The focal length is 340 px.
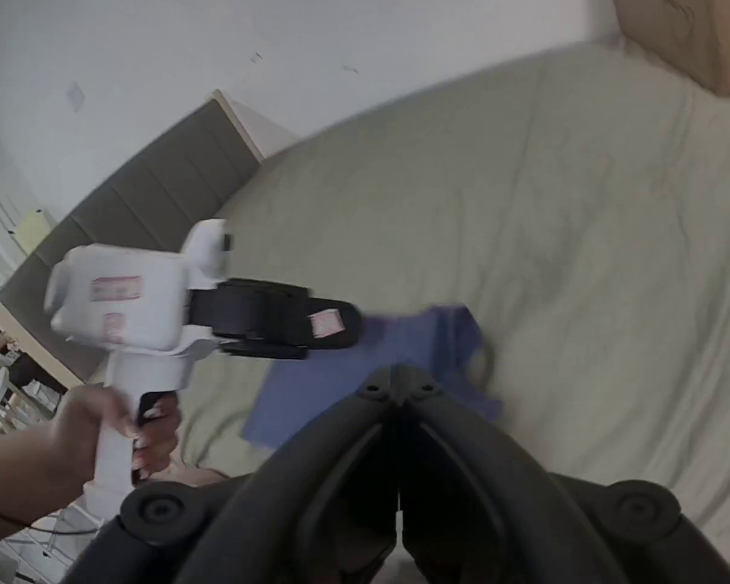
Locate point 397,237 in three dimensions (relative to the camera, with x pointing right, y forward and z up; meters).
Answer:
(0.049, 0.512, 0.082)

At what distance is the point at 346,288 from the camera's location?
492 millimetres

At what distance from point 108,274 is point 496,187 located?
483 mm

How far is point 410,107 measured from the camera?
923 millimetres

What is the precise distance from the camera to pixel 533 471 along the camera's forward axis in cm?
6.0

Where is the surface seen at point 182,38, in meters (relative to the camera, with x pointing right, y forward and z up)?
(-0.828, 1.071, 1.029)

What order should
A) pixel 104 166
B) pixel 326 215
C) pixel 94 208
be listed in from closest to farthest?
pixel 326 215 < pixel 94 208 < pixel 104 166

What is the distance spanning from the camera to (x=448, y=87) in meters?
0.909

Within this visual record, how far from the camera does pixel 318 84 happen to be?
1.121 metres

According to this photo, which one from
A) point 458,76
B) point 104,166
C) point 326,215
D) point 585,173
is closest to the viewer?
point 585,173

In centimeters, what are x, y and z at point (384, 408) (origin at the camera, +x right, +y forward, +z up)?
(0.5, 8.9, -3.1)

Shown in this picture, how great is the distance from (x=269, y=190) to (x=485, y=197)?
29.01 inches

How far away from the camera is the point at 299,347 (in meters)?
0.227

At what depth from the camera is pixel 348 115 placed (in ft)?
3.907

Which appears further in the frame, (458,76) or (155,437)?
(458,76)

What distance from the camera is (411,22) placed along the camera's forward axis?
33.80 inches

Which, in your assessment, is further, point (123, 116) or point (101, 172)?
point (101, 172)

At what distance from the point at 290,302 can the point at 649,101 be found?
0.662m

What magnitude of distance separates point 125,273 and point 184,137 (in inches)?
46.65

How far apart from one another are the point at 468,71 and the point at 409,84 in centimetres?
21.0

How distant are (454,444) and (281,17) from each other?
135.8 cm

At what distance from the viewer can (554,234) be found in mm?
359

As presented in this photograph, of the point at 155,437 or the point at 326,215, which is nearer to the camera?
the point at 155,437
